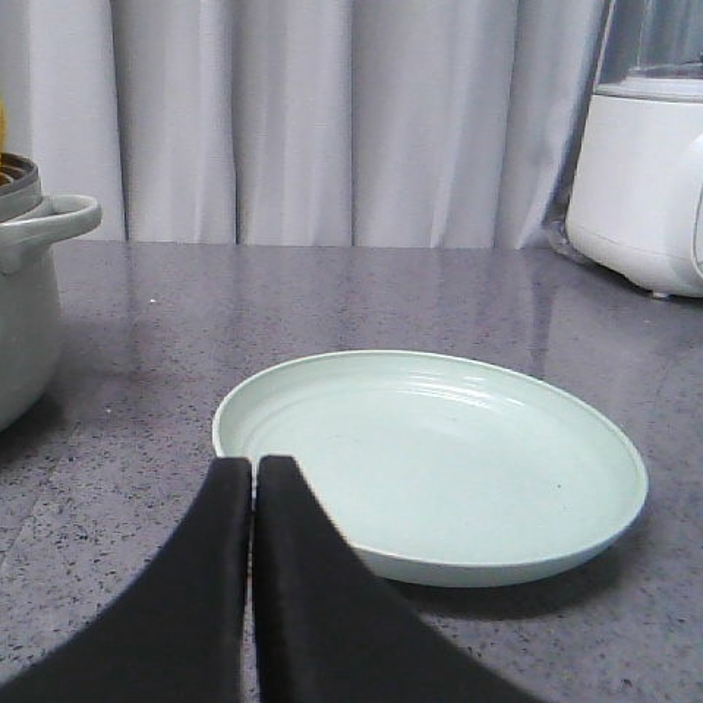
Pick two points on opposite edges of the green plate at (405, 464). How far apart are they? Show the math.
True size ~ 18.6 cm
Edges: (213, 433), (642, 504)
Apparent size = sqrt((642 - 213)**2 + (504 - 433)**2) = 435 px
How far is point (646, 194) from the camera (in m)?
0.614
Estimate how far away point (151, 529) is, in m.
0.327
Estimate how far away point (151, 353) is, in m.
0.515
